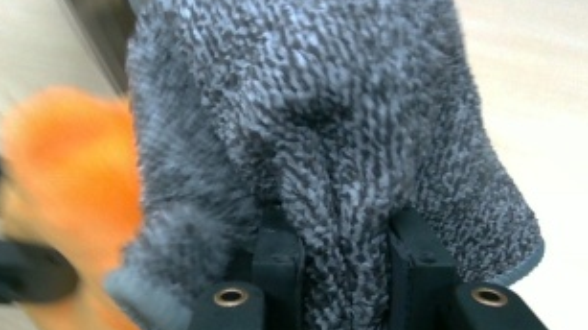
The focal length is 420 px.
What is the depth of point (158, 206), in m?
0.09
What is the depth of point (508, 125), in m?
0.29
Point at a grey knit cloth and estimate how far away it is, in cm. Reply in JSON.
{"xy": [305, 96], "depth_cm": 7.6}
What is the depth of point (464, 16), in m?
0.37
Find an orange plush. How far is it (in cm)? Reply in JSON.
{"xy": [67, 190], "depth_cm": 10.7}
